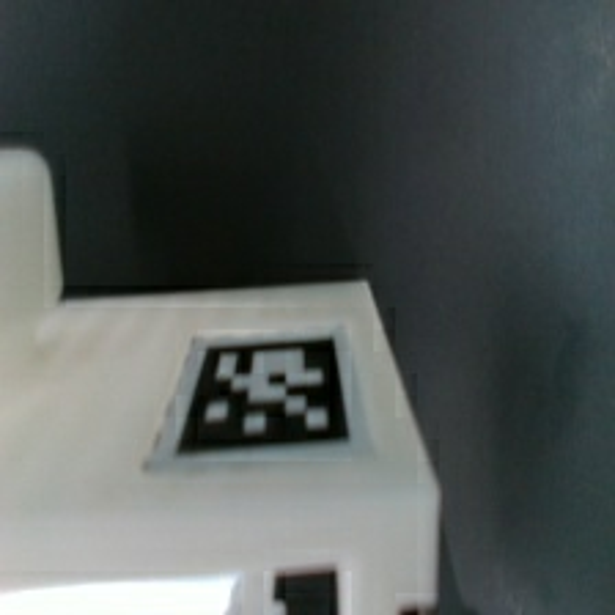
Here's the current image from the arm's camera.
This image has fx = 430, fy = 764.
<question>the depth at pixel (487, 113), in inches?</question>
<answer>3.2 inches.</answer>
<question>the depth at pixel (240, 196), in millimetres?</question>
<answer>About 81 millimetres.</answer>
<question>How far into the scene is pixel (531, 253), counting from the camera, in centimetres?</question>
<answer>The depth is 8.6 centimetres.</answer>
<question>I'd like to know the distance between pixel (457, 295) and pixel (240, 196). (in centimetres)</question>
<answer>Approximately 4.4 centimetres.</answer>
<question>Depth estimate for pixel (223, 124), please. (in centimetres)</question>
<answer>Around 7.8 centimetres.</answer>
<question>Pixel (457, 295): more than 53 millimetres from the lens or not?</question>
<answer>Yes</answer>
